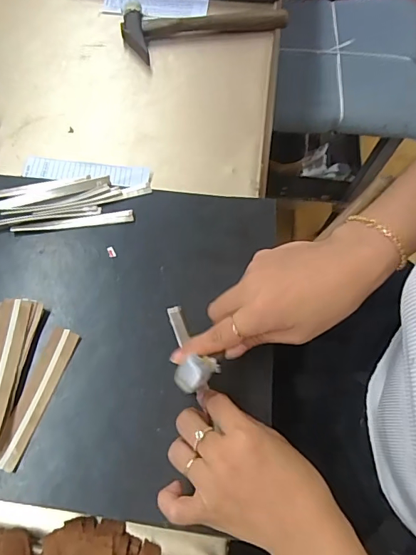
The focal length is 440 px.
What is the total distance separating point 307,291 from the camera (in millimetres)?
318

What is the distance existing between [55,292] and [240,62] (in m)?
0.384

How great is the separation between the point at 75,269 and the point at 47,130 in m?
0.193

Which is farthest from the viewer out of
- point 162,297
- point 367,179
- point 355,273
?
point 367,179

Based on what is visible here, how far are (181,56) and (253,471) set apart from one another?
48.9 cm

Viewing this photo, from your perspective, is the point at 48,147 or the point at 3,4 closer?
the point at 48,147

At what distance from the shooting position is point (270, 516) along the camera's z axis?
307 mm

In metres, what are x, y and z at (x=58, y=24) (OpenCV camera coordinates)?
(-0.199, -0.335, 0.545)

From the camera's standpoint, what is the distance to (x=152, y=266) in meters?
0.426

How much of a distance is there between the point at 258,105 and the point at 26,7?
347 mm

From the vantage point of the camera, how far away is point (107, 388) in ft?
1.254

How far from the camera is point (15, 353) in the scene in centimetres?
37.7

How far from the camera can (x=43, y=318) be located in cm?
40.3

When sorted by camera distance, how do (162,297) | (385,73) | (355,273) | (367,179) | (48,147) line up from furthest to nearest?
1. (367,179)
2. (385,73)
3. (48,147)
4. (162,297)
5. (355,273)

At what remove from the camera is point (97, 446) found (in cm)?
36.8

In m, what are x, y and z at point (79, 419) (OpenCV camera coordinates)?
(-0.111, 0.120, 0.373)

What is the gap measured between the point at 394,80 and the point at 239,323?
718mm

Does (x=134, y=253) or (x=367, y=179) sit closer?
(x=134, y=253)

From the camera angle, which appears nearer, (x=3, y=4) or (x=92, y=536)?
(x=92, y=536)

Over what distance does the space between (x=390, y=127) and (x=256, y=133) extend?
0.393 metres

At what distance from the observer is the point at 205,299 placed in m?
0.417

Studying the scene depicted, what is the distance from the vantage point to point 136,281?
422 mm

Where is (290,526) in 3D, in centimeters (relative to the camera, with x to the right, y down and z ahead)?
(5.2, 16.2, 30.5)
